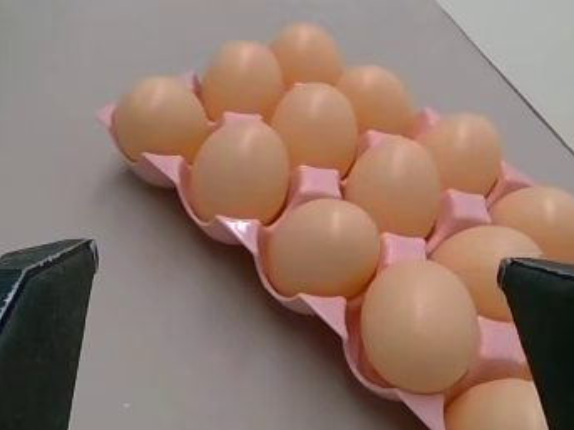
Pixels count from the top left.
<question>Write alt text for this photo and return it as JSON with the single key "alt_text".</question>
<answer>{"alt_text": "Light brown eggs sitting in rows in a pink egg tray on a grey surface, with dark gripper fingers at the left and right edges."}</answer>
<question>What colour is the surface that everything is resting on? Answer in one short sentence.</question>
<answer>The surface is grey.</answer>
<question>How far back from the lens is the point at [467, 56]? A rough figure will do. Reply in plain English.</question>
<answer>I'd say 18 inches.</answer>
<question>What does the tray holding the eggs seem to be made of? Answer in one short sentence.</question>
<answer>The tray seems to be made of plastic.</answer>
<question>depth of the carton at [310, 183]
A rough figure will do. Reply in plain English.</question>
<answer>Its depth is about 11 inches.</answer>
